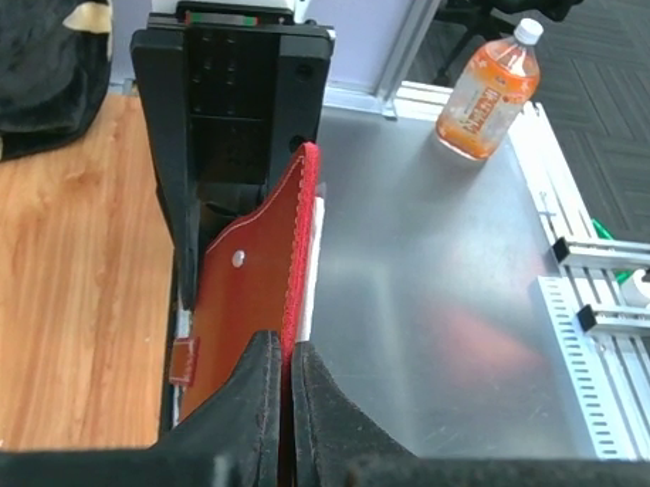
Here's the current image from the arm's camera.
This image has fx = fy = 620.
Of the two, the thin red cover and the orange bottle, the one nearest the camera is the thin red cover.
The physical length of the orange bottle comes to roughly 20 cm.
The real width of the orange bottle is roughly 9 cm.
